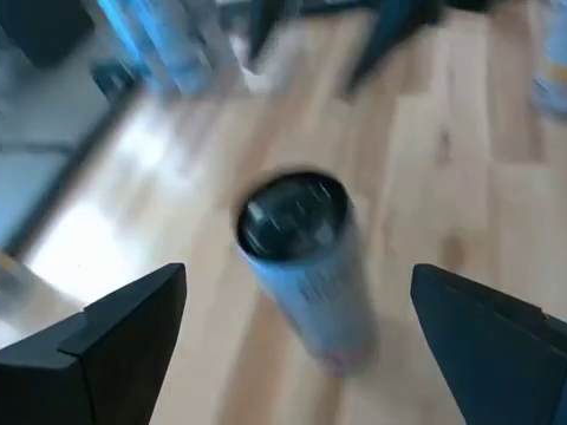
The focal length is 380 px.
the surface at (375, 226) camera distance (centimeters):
33.9
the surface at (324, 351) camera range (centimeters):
24.2
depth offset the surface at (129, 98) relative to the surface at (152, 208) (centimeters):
16.5
